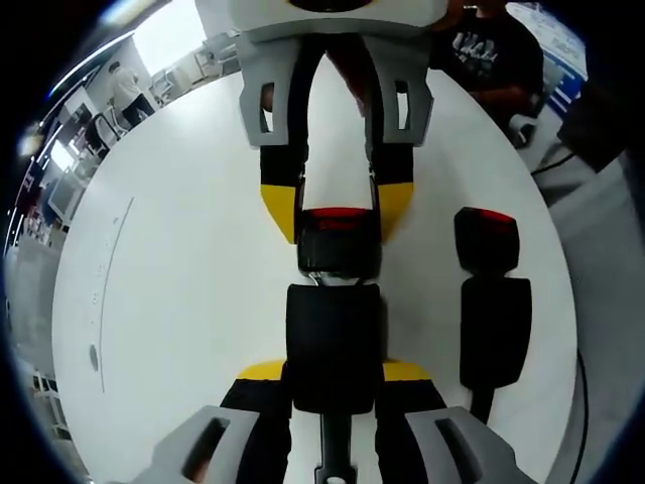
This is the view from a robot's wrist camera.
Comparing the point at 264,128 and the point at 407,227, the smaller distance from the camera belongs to the point at 264,128.
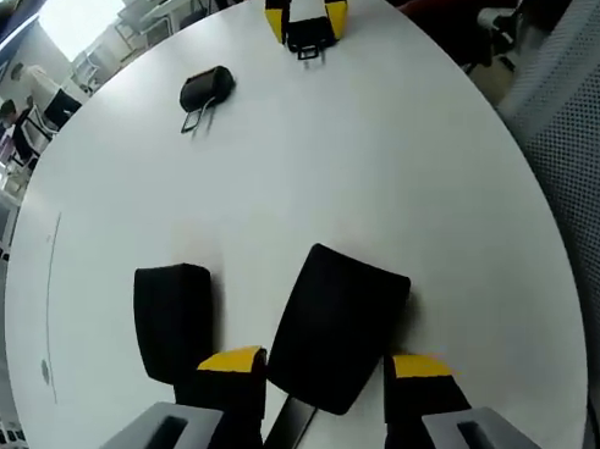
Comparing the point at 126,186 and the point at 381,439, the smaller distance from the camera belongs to the point at 381,439.
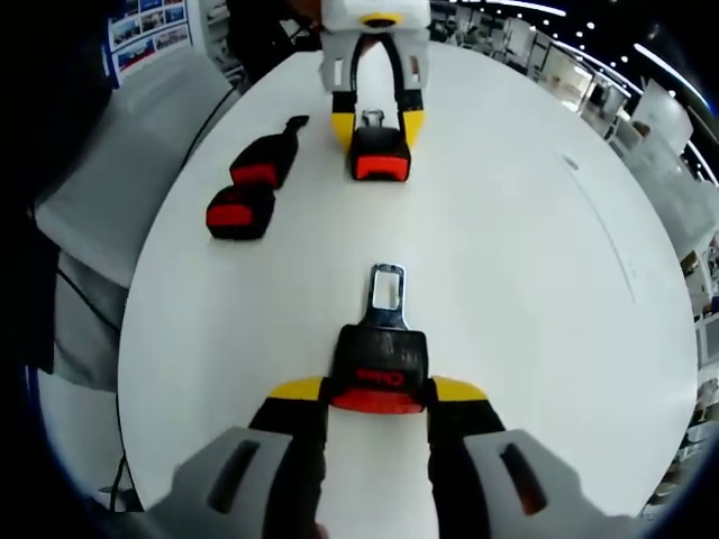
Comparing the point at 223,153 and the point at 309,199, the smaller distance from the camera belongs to the point at 309,199.
